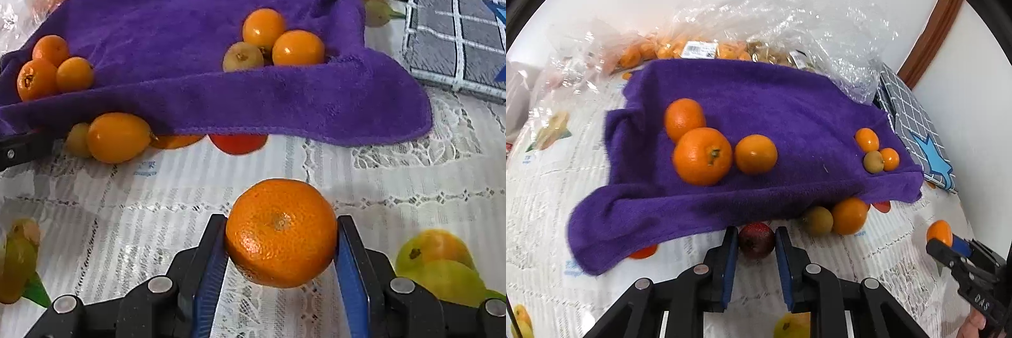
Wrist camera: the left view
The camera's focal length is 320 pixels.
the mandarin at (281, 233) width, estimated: 38 millimeters
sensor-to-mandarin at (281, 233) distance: 101 millimeters
